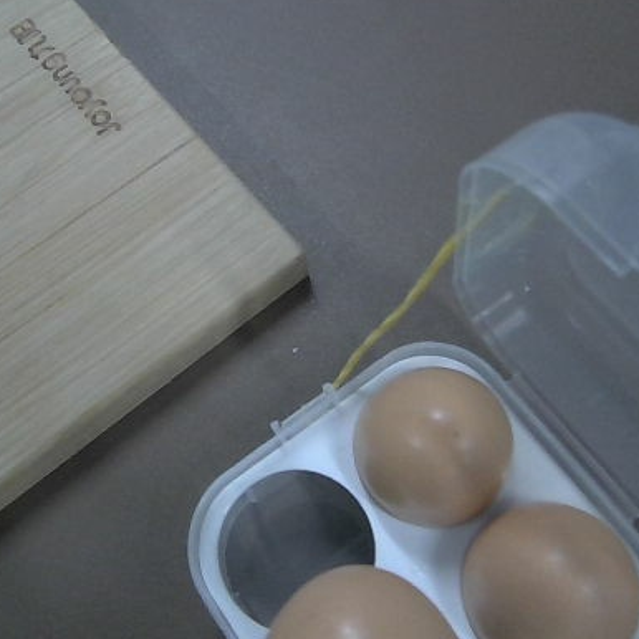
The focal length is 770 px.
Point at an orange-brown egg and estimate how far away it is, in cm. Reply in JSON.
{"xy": [356, 621], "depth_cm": 13.4}
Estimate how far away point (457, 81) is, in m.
0.308
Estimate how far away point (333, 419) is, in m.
0.222
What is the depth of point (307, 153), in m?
0.298
